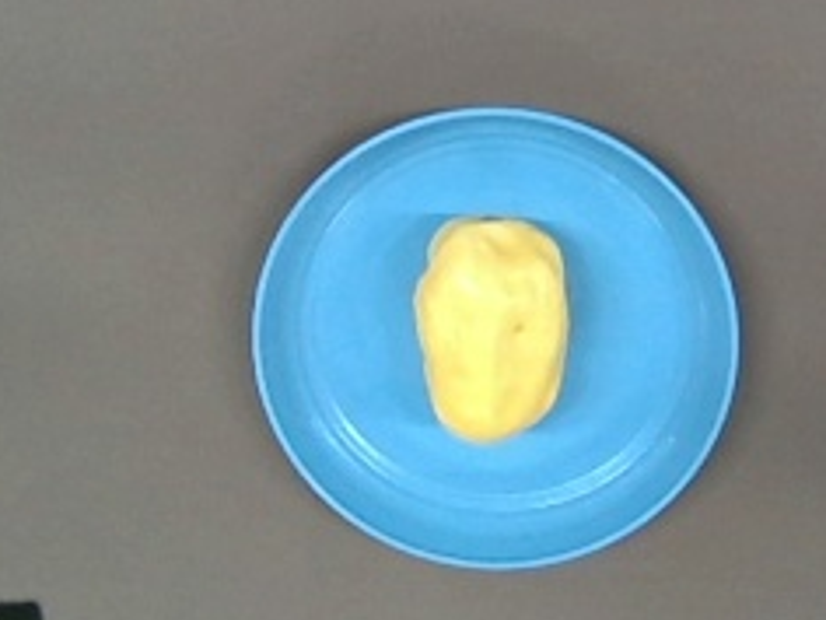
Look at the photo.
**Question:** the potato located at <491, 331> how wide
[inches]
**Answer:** approx. 2.3 inches

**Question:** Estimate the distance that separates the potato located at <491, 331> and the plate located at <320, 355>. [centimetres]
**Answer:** approx. 9.3 centimetres

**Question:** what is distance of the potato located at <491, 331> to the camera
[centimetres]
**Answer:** approx. 51.7 centimetres

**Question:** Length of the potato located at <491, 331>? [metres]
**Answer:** approx. 0.088 metres

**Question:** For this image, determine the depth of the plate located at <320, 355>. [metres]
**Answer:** approx. 0.570 metres

